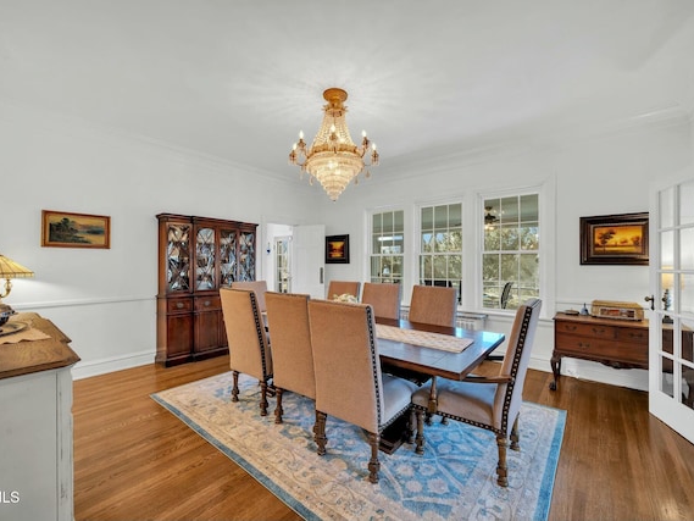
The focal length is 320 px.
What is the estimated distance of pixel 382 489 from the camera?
1878 mm

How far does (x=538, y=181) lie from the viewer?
402 cm

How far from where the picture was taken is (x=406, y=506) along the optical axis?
5.74 feet

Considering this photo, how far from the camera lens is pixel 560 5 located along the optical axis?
1.89 metres

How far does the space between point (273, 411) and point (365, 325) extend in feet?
5.17

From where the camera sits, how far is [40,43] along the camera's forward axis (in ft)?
7.35

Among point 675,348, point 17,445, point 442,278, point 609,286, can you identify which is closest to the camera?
point 17,445

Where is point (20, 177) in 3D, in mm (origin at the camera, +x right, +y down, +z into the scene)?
(-3283, -832, 3215)

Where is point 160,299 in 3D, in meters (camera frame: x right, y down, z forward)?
(-2.40, 0.50, 4.13)

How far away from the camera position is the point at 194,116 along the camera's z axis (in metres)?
3.36

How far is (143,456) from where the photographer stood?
219 cm

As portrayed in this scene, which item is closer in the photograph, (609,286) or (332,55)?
(332,55)

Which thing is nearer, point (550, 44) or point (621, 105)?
point (550, 44)

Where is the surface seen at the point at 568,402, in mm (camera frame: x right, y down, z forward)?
(2115, 1350, 3092)

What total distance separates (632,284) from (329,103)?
3.63 m

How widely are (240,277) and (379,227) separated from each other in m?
2.43

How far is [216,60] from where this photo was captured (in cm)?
240

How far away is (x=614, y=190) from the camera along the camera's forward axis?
356 cm

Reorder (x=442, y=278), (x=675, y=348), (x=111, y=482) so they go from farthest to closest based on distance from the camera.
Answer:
(x=442, y=278)
(x=675, y=348)
(x=111, y=482)

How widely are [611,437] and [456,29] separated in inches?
123

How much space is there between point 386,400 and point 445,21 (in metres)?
2.41

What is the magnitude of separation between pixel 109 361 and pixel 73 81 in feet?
9.68
